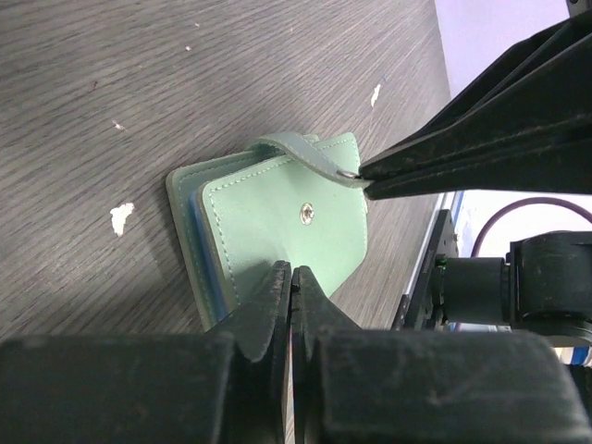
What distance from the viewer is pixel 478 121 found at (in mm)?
112

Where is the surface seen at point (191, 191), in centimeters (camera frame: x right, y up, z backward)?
(-3.4, 1.0, -13.3)

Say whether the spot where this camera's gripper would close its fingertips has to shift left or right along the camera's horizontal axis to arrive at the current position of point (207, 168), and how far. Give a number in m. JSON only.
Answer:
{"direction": "left", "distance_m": 0.029}

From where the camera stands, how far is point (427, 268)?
369 millimetres

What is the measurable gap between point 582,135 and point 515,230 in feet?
2.067

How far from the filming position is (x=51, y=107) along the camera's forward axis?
0.103 meters

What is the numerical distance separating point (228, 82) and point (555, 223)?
632 millimetres

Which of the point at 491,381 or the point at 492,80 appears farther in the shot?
the point at 492,80

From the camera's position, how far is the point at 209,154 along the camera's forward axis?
15.1 centimetres

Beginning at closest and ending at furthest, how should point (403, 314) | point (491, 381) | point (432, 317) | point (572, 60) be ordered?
1. point (491, 381)
2. point (572, 60)
3. point (403, 314)
4. point (432, 317)

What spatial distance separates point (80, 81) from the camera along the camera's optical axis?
0.110 m

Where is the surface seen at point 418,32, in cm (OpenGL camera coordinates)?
(12.9, 19.9, -41.9)

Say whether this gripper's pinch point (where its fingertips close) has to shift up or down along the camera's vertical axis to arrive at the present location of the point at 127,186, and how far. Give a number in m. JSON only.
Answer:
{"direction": "up", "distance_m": 0.030}

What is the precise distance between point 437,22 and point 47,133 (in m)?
0.525

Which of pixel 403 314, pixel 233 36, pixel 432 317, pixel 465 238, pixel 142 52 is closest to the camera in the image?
pixel 142 52

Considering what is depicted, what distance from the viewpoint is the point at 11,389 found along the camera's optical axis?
3.1cm

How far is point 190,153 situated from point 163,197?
0.067 feet

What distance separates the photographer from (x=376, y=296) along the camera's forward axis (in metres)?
0.282

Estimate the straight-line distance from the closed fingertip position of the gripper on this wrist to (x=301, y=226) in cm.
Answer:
2.1

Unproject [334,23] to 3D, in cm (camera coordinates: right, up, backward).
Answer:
(2.4, 12.3, -24.8)

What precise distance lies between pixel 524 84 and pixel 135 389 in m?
0.111

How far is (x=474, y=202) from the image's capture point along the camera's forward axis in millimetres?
641

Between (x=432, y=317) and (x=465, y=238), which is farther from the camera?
(x=465, y=238)

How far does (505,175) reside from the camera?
11.2 centimetres

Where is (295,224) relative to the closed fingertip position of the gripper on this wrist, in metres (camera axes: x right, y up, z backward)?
(0.002, 0.018, -0.009)

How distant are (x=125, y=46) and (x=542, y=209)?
2.163 ft

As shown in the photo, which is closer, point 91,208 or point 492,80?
point 91,208
